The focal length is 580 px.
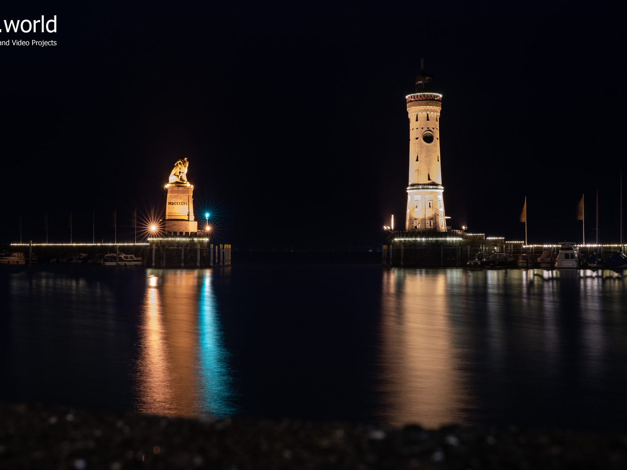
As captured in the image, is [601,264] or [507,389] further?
[601,264]

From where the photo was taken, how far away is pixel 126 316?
85.4ft

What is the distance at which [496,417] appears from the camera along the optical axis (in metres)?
10.5

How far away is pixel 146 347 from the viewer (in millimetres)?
17683

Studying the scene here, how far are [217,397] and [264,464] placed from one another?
6.96 m

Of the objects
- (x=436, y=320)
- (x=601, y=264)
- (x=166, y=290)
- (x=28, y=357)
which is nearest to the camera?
(x=28, y=357)

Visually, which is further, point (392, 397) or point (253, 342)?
point (253, 342)

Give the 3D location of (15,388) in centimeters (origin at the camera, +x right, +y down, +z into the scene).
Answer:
(-661, 341, 1261)

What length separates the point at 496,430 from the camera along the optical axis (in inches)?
226

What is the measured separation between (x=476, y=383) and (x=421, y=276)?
5012 cm

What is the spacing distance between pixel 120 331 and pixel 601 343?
16.6m

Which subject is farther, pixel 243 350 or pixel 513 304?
pixel 513 304

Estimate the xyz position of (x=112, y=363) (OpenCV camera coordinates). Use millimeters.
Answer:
(-5311, 3411, 15152)

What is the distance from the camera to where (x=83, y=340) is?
63.8ft

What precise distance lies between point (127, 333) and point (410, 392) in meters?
12.2

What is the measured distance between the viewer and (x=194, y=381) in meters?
13.0

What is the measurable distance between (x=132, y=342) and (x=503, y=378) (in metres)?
11.5

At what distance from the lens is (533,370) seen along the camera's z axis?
48.1 feet

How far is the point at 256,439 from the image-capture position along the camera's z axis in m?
5.58

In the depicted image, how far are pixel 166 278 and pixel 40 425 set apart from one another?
53.0m

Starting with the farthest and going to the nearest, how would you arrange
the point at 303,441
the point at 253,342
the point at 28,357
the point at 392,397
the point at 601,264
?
the point at 601,264 > the point at 253,342 > the point at 28,357 > the point at 392,397 > the point at 303,441

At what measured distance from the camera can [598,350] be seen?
17.7m

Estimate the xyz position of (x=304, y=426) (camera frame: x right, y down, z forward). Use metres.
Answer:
(-0.10, 1.95, 5.88)
